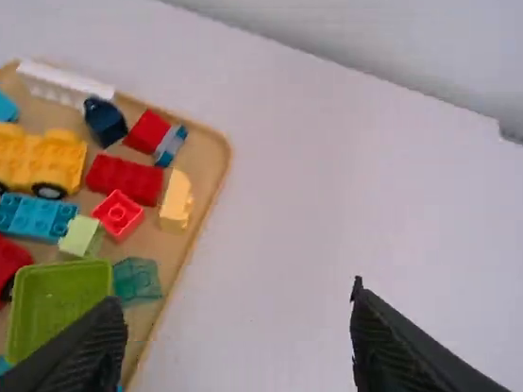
longest extent of the long red brick at pixel column 126, row 179:
67 mm.
the small red brick at pixel column 119, row 215 span across:
32 mm.
lens-to-long red brick at pixel column 126, row 179 distance:
329 mm.
depth of the blue brick at pixel column 35, row 217:
301 mm.
camera-to-pale yellow block distance:
316 mm.
